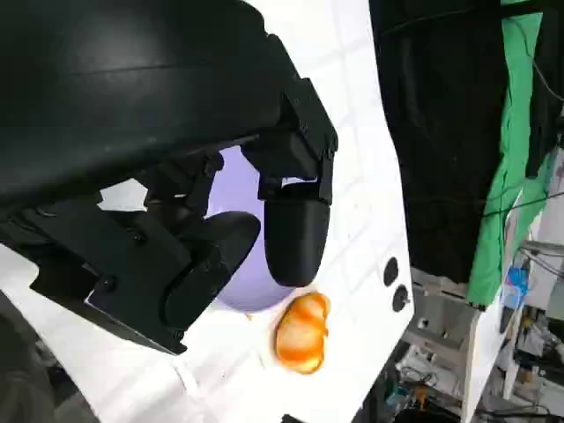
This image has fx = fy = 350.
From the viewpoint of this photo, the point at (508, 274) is 115.4cm away.
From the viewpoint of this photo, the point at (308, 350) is 41.5cm away.
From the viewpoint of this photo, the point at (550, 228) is 158.1cm away.
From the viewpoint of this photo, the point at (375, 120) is 54.0cm away.
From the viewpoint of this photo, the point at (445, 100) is 81.5cm away.
